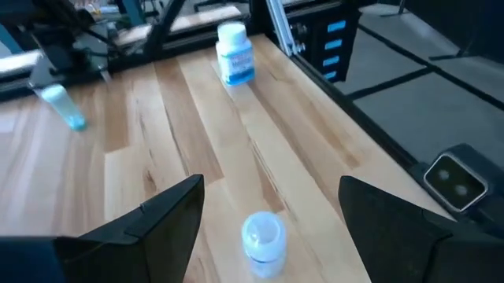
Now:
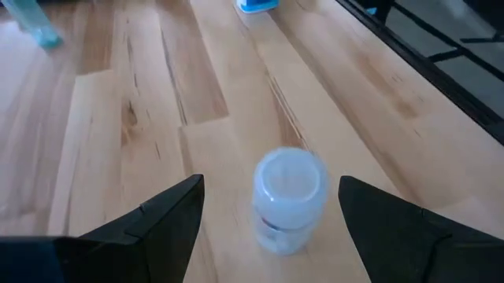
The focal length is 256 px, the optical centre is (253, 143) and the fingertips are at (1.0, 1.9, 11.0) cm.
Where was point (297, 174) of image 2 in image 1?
[267, 228]
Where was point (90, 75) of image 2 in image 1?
[115, 153]
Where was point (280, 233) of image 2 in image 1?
[264, 264]
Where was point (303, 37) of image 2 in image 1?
[275, 104]
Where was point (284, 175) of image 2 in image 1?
[259, 229]
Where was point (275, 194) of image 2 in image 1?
[254, 242]
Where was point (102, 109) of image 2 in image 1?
[129, 180]
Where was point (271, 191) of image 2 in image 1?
[252, 240]
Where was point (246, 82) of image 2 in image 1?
[235, 149]
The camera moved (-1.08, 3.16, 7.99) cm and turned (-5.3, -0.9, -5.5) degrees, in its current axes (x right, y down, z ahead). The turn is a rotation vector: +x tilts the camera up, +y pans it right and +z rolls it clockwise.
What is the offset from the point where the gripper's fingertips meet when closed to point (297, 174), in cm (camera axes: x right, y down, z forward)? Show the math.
Same point in image 1: (267, 228)
Lens distortion: small
Corrected for the turn = (267, 228) rotated by (5.3, 0.9, 5.5) degrees = (264, 204)
Disparity in x = 264 - 297 = -33 px
Pixels from centre = 264 - 253 = 11 px
Depth = (focal length · move right - pixels from centre · move ahead) / disparity = (256 · (-1.08) - 11 · 7.99) / (-33) = (-276.48 - 87.89) / (-33) = -364.37 / (-33) = 11.0 cm
Right of the camera = (x - centre x) · depth / focal length = (297 - 253) · 11.0 / 256 = 1.9 cm
Down from the camera = (y - centre y) · depth / focal length = (174 - 143) · 11.0 / 256 = 1.3 cm
From the fingertips = (right, down, depth) - fingertips = (1.9, 1.3, 11.0) - (1.0, 1.9, 11.0) = (0.9, -0.6, 0.0) cm
Is that point where the fingertips would close? yes
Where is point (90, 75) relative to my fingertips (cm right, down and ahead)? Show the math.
Same point in image 1: (115, 153)
Lens distortion: small
Corrected for the turn = (115, 153) rotated by (5.3, 0.9, 5.5) degrees = (121, 116)
Disparity in y = 116 - 75 = 41 px
Pixels from centre = 116 - 143 = -27 px
Depth = (focal length · move down - pixels from centre · move ahead) / disparity = (256 · 3.16 - (-27) · 7.99) / 41 = (808.96 - (-215.73)) / 41 = 1024.69 / 41 = 25.0 cm
Right of the camera ≈ -16.1 cm
Down from the camera ≈ -6.7 cm
From the fingertips = (right, down, depth) - fingertips = (-16.1, -6.7, 25.0) - (1.0, 1.9, 11.0) = (-17.1, -8.6, 14.0) cm
Is that point where the fingertips would close? no
